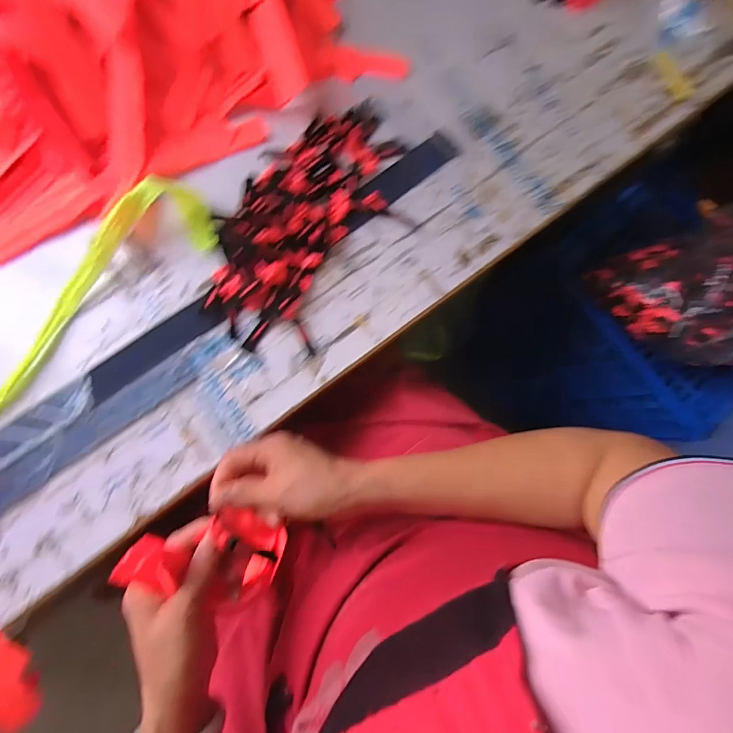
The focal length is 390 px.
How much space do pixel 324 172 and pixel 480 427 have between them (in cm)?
35.0

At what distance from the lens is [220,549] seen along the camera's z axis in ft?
1.010

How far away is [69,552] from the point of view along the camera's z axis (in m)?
0.375

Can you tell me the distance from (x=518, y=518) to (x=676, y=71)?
2.073 feet

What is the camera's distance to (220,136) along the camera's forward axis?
46.2 centimetres

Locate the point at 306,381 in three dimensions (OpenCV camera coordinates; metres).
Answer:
(-0.065, 0.016, 0.420)

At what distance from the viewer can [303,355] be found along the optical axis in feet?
1.392

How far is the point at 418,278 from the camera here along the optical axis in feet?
1.468

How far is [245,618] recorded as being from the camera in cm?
39.8

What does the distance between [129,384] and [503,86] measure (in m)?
0.569

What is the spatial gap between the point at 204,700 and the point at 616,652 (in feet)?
0.986

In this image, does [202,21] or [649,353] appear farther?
[649,353]

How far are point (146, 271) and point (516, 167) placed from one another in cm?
45.3

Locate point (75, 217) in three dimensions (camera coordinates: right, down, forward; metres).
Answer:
(-0.316, -0.162, 0.421)

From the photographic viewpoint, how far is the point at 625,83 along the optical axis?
20.00 inches

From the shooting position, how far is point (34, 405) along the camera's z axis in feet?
1.284

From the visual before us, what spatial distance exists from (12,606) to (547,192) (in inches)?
27.99

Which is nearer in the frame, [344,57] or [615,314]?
[344,57]

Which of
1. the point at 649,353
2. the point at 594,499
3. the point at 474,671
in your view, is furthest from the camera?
the point at 649,353

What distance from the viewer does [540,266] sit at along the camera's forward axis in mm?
701

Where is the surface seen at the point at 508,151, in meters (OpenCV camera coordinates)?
(0.174, -0.264, 0.476)

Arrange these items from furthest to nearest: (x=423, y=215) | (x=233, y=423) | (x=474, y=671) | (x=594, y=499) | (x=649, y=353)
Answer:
(x=649, y=353), (x=423, y=215), (x=233, y=423), (x=594, y=499), (x=474, y=671)

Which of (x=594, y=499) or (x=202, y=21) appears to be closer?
(x=594, y=499)
